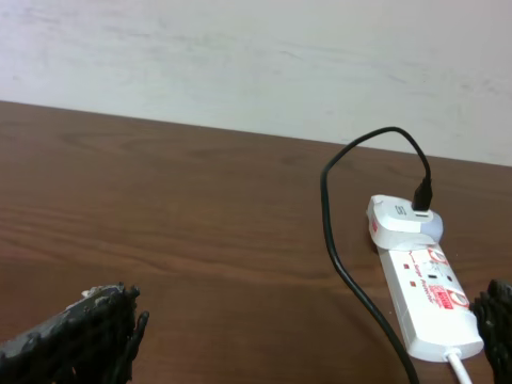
From the camera's view, if the gripper moved a little rightward, would the space between it and the white adapter at (399, 218) get larger or smaller? smaller
Which side of the image is free of the socket at (426, 293), left or right? left
